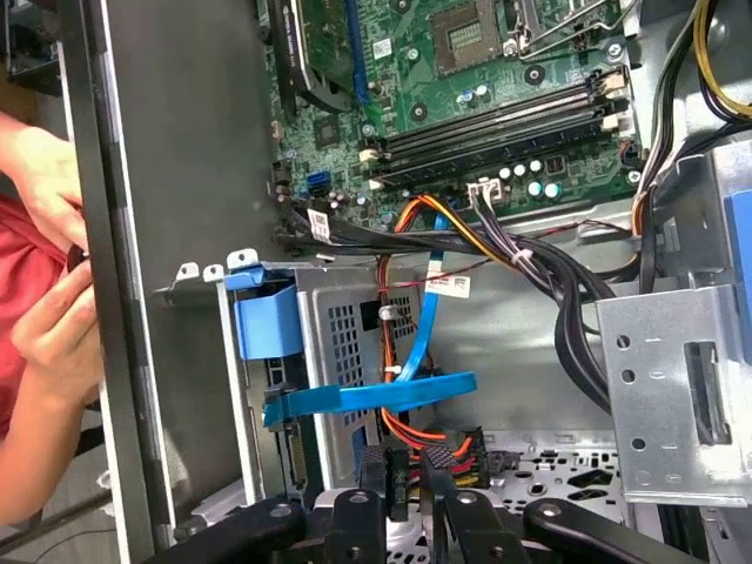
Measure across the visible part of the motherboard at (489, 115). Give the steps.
Actual size ~ 25.1 cm
Opposite edges: (273, 115), (632, 115)
Apparent size = 632 - 273 = 359 px
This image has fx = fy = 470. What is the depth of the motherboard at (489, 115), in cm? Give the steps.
Distance = focal length * actual size / apparent size = 470 * 25.1 / 359 = 32.9 cm
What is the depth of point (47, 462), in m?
0.534
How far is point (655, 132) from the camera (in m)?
0.252
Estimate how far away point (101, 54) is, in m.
0.224
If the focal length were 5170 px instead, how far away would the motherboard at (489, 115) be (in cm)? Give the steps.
Distance = focal length * actual size / apparent size = 5170 * 25.1 / 359 = 361.5 cm
